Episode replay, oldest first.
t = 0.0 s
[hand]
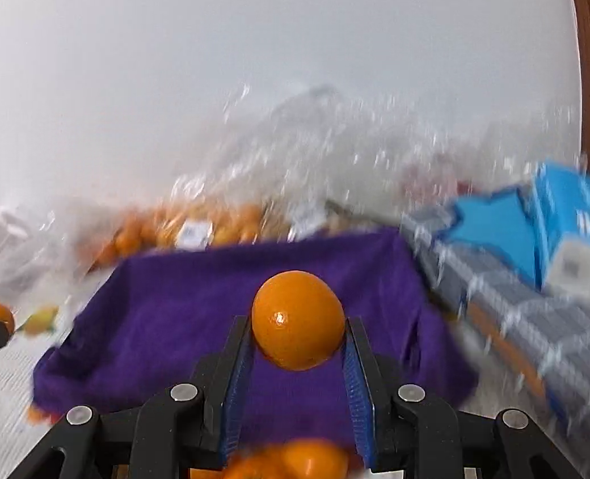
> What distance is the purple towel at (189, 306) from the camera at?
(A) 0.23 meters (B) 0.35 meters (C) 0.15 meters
(B) 0.35 meters
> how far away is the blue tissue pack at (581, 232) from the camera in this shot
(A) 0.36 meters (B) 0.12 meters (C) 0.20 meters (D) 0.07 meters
(C) 0.20 meters
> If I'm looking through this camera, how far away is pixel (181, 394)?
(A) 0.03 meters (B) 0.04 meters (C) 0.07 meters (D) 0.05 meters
(C) 0.07 meters
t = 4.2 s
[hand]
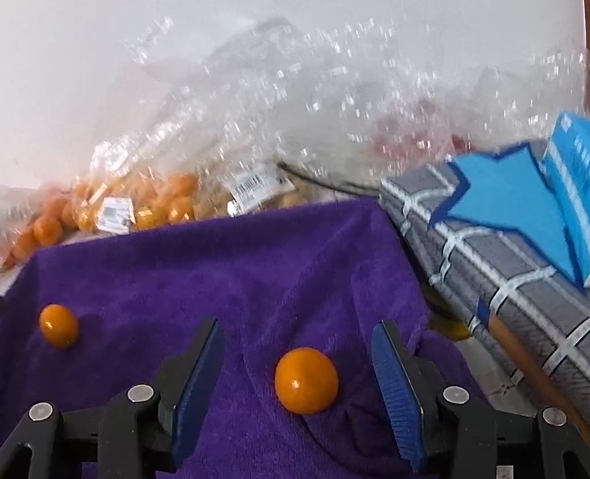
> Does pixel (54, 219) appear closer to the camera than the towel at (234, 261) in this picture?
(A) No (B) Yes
(A) No
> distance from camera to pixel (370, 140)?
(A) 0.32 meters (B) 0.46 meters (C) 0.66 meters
(A) 0.32 meters
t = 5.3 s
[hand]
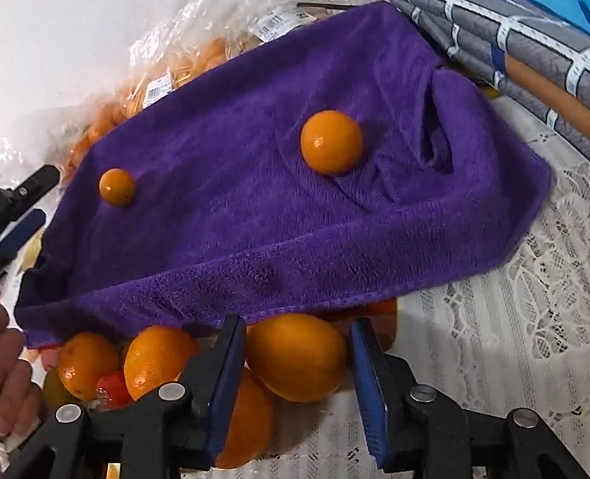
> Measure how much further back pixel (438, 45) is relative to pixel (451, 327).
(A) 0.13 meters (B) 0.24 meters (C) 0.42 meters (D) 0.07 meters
(D) 0.07 meters
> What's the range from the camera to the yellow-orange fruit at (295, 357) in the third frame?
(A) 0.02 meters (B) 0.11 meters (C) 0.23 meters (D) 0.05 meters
(B) 0.11 meters
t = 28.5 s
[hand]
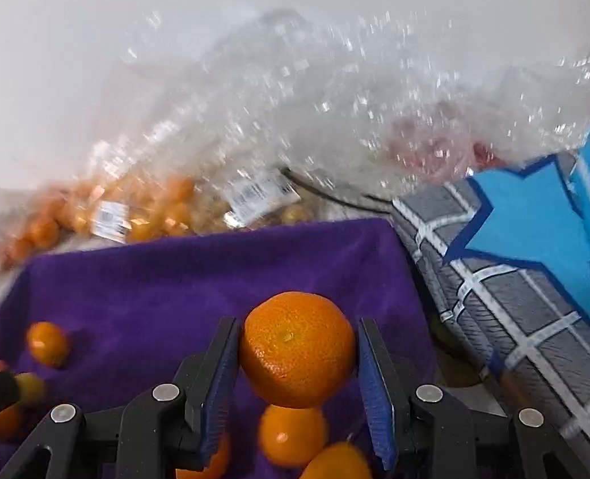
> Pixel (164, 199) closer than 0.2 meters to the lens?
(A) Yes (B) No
(B) No
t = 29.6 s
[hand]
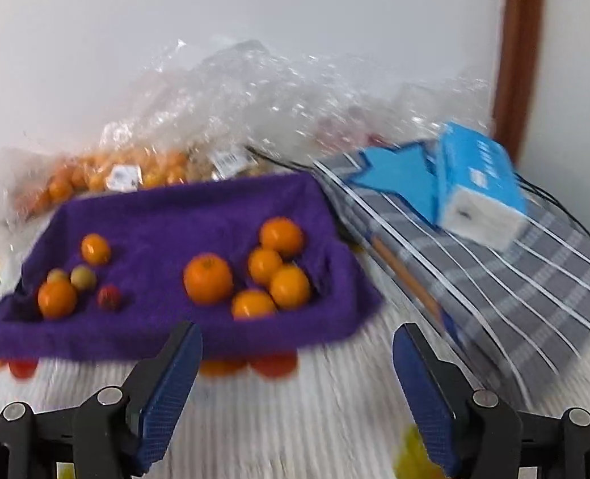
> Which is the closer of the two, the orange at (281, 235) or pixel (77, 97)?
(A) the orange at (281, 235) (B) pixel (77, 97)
(A) the orange at (281, 235)
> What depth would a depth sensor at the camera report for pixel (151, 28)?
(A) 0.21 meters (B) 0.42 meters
(B) 0.42 meters
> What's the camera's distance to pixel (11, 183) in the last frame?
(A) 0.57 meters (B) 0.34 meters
(B) 0.34 meters
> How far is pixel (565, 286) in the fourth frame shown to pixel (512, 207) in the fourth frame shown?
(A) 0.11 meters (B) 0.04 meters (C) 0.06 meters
(C) 0.06 meters
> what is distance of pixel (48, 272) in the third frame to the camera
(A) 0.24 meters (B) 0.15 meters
(A) 0.24 meters
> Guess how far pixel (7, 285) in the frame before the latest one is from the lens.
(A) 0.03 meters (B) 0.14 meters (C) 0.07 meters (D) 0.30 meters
(D) 0.30 meters
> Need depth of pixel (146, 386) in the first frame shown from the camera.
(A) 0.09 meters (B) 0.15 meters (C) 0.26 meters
(C) 0.26 meters
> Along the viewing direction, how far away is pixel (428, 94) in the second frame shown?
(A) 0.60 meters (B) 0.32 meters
(B) 0.32 meters
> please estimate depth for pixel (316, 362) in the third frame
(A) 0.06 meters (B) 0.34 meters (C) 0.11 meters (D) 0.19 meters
(C) 0.11 meters
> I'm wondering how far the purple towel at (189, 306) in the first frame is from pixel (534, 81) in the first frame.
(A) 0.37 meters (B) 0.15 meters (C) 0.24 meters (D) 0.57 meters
(D) 0.57 meters
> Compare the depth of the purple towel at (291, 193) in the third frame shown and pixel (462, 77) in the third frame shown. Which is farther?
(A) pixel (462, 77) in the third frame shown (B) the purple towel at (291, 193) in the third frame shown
(B) the purple towel at (291, 193) in the third frame shown
